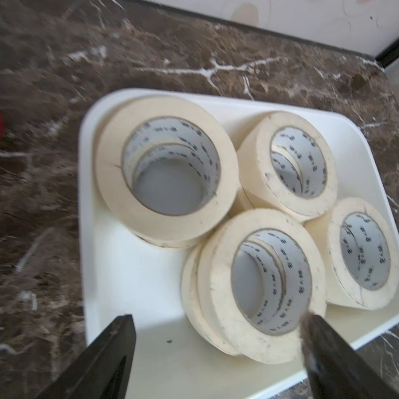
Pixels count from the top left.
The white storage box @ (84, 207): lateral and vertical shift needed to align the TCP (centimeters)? 9.5 to the left, 1.2 up
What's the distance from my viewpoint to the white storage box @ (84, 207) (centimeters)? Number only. 15.9
